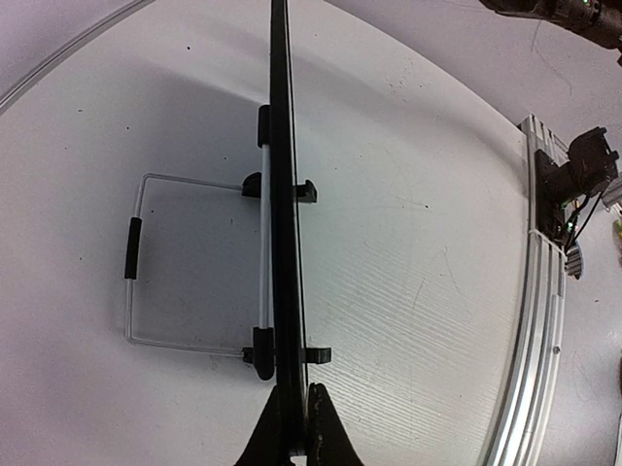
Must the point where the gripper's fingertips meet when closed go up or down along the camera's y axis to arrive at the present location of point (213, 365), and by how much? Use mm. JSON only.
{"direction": "down", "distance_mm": 63}

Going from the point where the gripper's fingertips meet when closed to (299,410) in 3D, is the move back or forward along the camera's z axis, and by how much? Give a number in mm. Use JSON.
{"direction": "back", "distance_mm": 23}

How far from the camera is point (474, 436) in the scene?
0.283 meters

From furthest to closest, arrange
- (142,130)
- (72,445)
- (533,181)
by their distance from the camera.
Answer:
(533,181) → (142,130) → (72,445)

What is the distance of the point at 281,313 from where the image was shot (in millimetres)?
72

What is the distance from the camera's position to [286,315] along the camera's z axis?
7.2cm

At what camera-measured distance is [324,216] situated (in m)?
0.338

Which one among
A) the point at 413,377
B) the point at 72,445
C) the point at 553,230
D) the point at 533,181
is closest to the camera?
the point at 72,445

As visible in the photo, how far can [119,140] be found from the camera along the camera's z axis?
12.05 inches

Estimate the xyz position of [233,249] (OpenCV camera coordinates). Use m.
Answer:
(-0.063, 0.021, 0.297)

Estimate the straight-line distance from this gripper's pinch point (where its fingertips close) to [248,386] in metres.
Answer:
0.184

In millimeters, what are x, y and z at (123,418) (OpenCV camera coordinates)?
(-146, 156, 211)

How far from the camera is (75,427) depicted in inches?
7.62

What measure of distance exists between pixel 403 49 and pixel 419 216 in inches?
13.81

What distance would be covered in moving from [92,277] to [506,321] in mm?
463

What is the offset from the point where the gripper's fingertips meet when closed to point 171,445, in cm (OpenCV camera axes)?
(-10.7, 12.5, 12.1)

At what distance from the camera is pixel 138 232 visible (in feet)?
0.898

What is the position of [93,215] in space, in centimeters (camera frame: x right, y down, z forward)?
(-19.7, -1.1, 27.0)

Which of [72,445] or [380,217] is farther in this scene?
[380,217]

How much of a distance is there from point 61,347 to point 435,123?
540 mm

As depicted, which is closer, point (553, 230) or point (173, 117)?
point (173, 117)

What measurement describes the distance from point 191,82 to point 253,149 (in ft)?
0.413

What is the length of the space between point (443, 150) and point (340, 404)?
360 mm

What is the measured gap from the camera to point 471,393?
0.994 ft

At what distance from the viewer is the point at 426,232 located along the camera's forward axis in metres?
0.368

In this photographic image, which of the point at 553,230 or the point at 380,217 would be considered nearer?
the point at 380,217

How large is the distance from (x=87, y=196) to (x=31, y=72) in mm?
253
